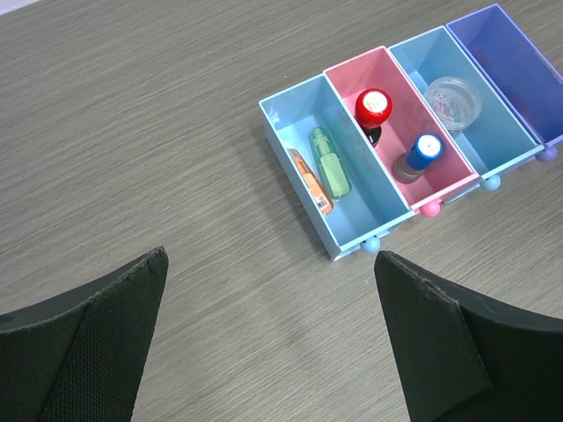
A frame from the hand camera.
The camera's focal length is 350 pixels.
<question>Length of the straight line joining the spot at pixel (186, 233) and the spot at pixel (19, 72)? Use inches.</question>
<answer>Around 11.9 inches.</answer>
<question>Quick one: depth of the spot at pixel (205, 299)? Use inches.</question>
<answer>About 13.8 inches from the camera.</answer>
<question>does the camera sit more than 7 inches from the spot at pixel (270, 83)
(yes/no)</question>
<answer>yes</answer>
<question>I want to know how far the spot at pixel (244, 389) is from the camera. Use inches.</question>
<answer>12.9 inches, roughly.</answer>
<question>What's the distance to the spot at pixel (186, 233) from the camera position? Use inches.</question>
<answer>About 14.6 inches from the camera.</answer>
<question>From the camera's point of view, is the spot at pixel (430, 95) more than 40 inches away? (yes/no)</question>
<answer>no</answer>
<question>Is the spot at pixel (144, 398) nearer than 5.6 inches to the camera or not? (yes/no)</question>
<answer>no</answer>
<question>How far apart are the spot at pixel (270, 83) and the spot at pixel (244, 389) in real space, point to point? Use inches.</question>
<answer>Somewhere around 13.6 inches.</answer>
